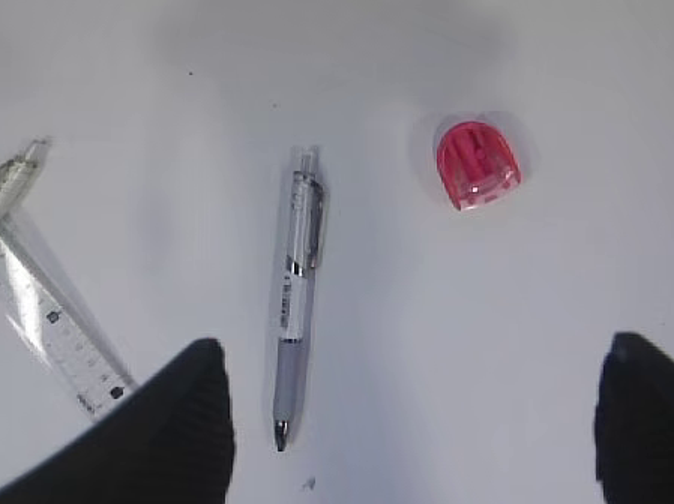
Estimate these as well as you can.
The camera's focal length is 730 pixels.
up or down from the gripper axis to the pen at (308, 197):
Down.
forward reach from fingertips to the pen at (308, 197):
23.7 centimeters.
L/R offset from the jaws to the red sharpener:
3.8 centimeters right.
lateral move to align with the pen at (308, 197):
4.6 centimeters left.
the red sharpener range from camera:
35.8 centimeters.
